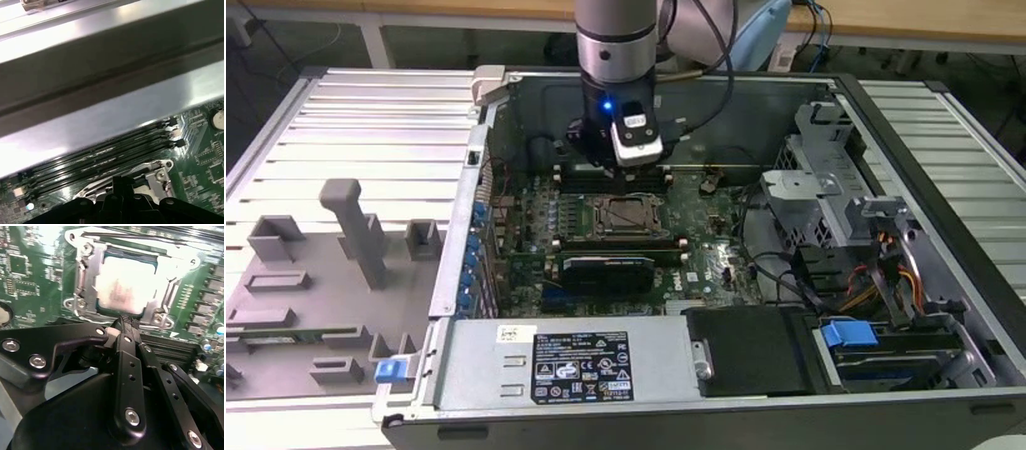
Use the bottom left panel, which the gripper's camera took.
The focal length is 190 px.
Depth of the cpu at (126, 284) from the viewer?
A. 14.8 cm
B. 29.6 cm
A
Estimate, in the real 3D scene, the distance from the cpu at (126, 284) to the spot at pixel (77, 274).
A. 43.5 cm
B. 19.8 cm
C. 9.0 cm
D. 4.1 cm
D
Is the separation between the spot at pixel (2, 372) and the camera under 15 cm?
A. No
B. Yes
B
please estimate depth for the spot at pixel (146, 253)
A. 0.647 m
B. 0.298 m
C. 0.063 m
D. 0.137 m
D
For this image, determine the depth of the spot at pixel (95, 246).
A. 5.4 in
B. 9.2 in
A
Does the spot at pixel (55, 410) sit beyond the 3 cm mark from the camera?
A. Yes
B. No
A
